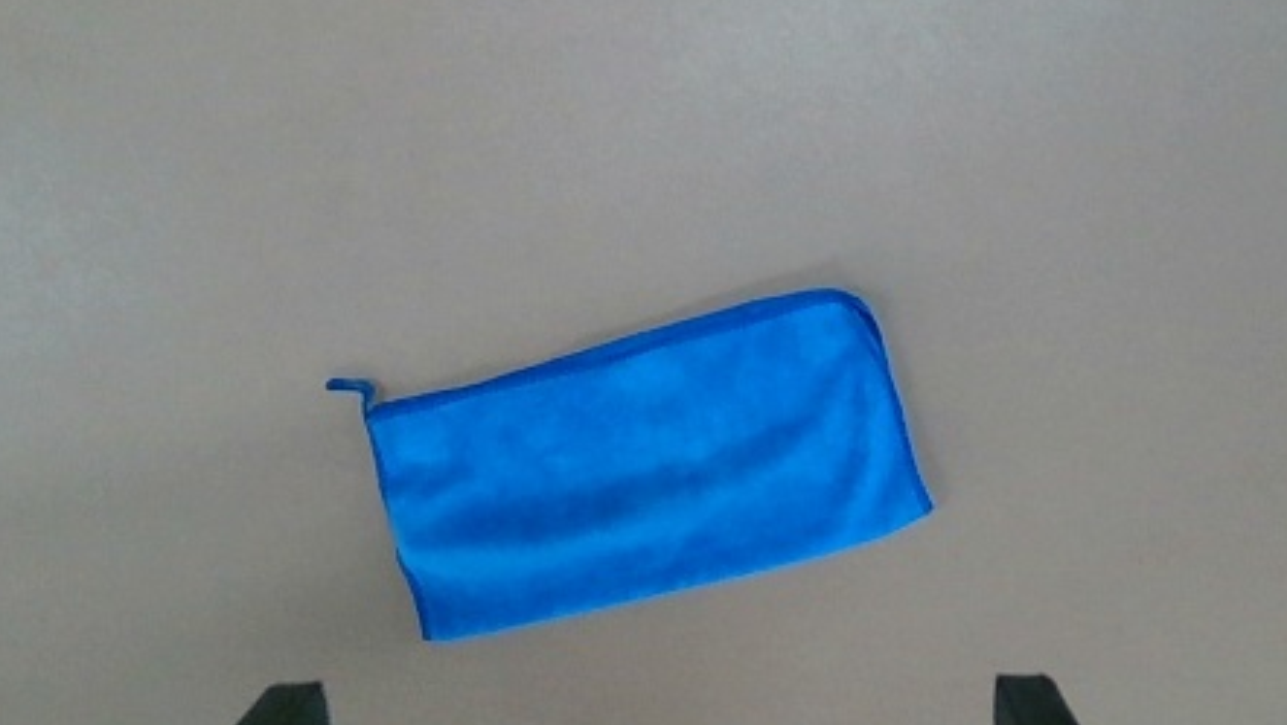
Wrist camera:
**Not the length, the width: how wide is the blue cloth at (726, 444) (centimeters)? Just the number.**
14.1

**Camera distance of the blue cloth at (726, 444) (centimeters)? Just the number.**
60.8

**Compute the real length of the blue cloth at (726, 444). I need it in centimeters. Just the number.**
28.1

